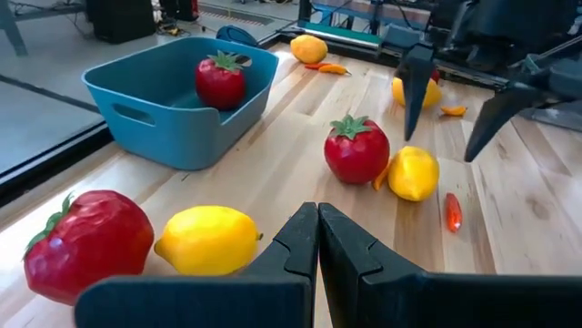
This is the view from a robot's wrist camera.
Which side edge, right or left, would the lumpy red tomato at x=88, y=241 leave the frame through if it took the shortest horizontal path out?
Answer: left
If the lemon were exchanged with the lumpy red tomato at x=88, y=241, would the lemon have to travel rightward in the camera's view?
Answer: no
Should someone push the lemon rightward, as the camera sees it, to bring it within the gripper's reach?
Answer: yes
